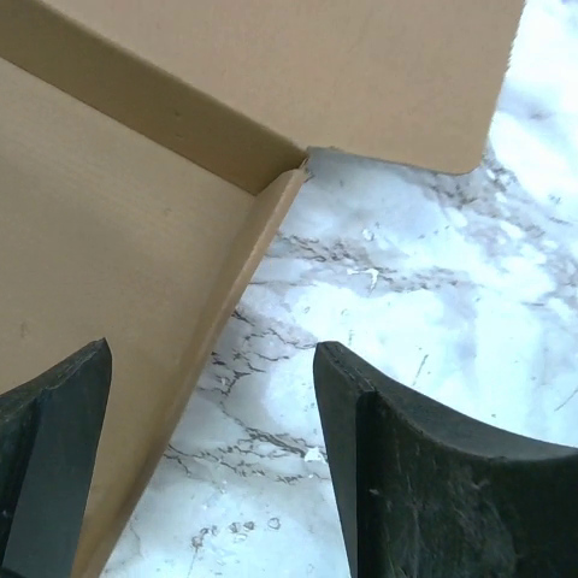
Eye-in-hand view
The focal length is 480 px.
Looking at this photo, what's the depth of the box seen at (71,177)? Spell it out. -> twenty-one centimetres
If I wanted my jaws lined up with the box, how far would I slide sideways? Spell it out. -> six centimetres to the left
